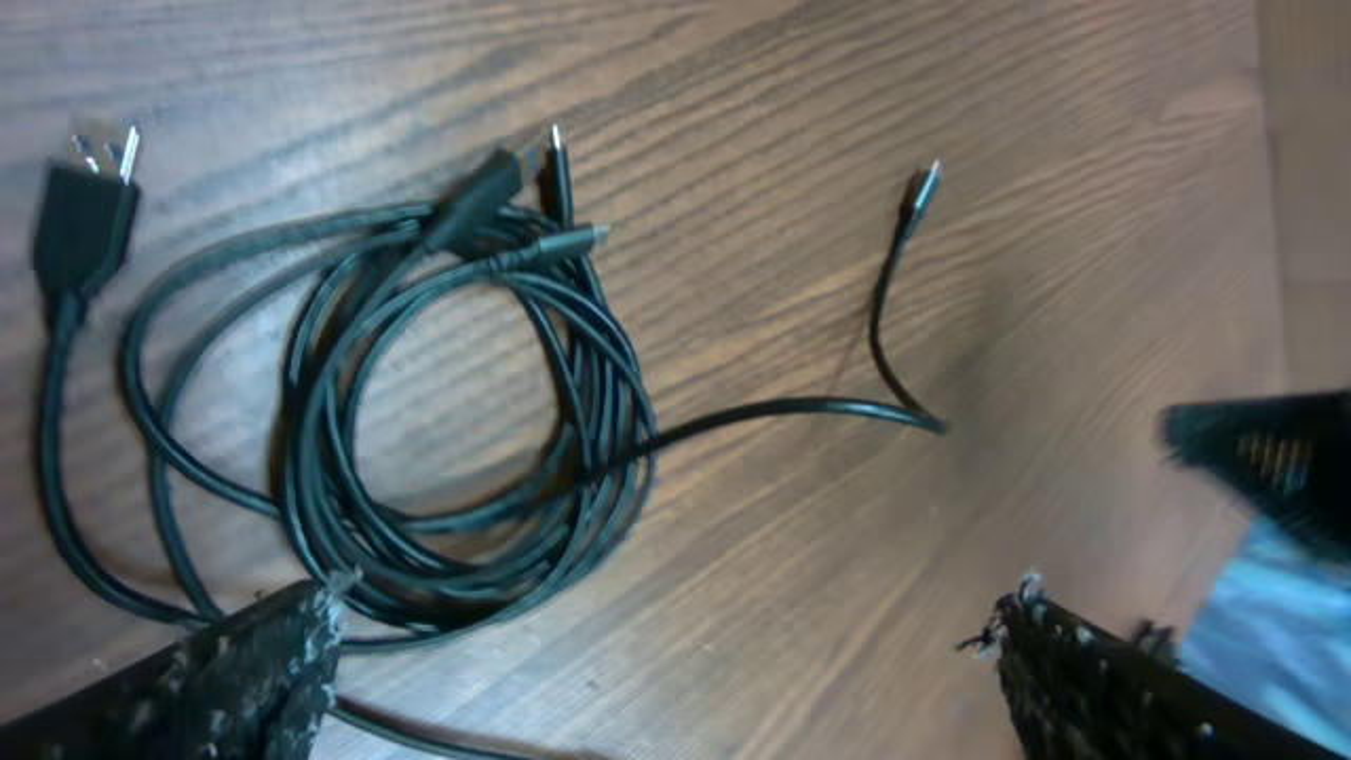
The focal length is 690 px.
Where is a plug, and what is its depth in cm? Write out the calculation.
Pixel: (91, 197)
Opposite edges: (67, 306), (106, 122)
Size in pixels = sqrt((106 - 67)^2 + (306 - 122)^2) = 188 px
Actual size ≈ 4.6 cm
Depth = focal length * actual size / size in pixels = 690 * 4.6 / 188 = 16.9 cm
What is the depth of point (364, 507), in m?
0.194
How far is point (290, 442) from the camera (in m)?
0.186
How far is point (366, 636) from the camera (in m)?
0.204
